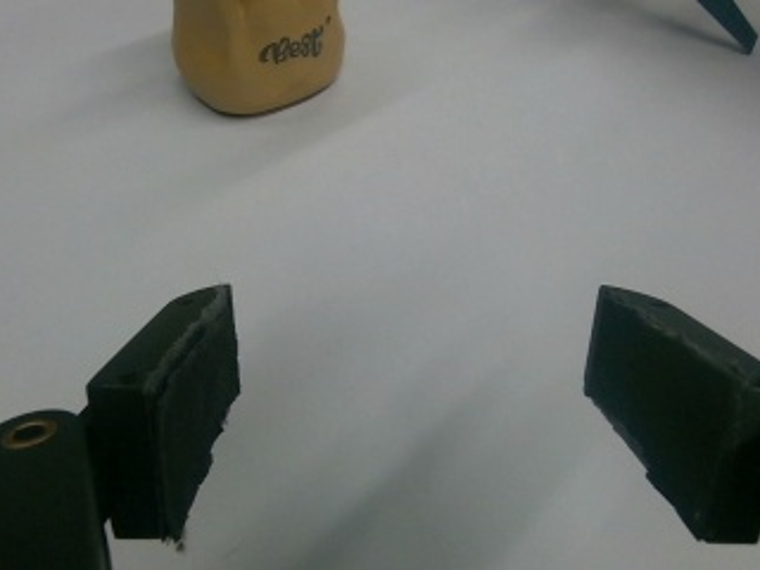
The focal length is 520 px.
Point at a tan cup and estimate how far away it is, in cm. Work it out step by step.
Position in the image: (257, 48)
Edges: (176, 57), (340, 57)
Apparent size = 340 − 176 = 164 px
Real size ≈ 7.8 cm
Depth = focal length × real size / apparent size = 520 × 7.8 / 164 = 24.7 cm
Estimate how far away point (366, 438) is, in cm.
17.0
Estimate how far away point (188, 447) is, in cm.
7.6
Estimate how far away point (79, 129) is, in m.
0.245
